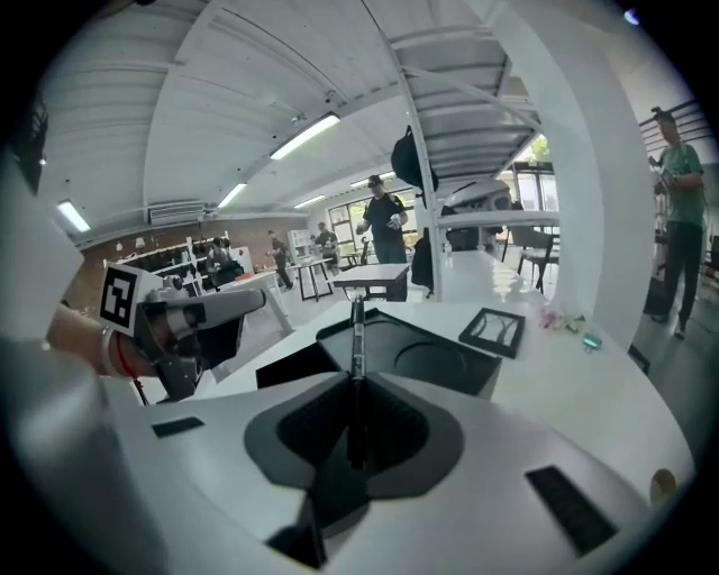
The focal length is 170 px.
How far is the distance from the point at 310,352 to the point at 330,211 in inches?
214.43

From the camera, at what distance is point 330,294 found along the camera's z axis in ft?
11.698

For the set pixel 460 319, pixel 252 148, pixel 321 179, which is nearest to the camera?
pixel 460 319

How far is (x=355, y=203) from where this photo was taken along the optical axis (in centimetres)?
470.1

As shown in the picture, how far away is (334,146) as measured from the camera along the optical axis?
261.7cm

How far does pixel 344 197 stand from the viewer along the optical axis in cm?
474.0

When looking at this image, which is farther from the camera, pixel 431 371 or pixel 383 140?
pixel 383 140

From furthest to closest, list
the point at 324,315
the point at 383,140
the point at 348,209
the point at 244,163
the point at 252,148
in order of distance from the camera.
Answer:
the point at 348,209 > the point at 383,140 > the point at 244,163 > the point at 252,148 > the point at 324,315

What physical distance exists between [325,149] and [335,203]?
2211 millimetres

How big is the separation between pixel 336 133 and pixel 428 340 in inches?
131.41

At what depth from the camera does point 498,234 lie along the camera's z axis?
3.949 metres

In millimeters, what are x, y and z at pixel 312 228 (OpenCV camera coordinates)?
(-1642, -1970, 5430)

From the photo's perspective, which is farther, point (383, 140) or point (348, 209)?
point (348, 209)

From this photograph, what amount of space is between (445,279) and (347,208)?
438.9cm

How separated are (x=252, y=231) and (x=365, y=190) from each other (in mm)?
3556

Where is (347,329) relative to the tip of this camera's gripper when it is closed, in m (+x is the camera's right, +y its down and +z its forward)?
(-0.018, 0.026, 0.196)

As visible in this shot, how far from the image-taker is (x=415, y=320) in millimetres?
434

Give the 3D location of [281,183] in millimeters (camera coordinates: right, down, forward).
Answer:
(-2003, -2586, 3621)

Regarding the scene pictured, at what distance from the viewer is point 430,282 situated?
0.658m

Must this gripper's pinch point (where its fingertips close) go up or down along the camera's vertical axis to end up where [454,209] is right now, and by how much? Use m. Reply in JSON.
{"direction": "up", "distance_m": 0.529}

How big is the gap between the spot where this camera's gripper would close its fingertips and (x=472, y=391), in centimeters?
13.2

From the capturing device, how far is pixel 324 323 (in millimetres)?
508

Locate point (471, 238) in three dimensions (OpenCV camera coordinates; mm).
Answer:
(1634, -716, 2209)

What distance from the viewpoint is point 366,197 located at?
4.534m

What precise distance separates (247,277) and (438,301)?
276.7cm

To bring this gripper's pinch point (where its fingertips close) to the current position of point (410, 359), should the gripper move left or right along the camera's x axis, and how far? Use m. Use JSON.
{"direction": "right", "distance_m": 0.070}

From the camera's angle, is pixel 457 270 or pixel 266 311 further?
pixel 457 270
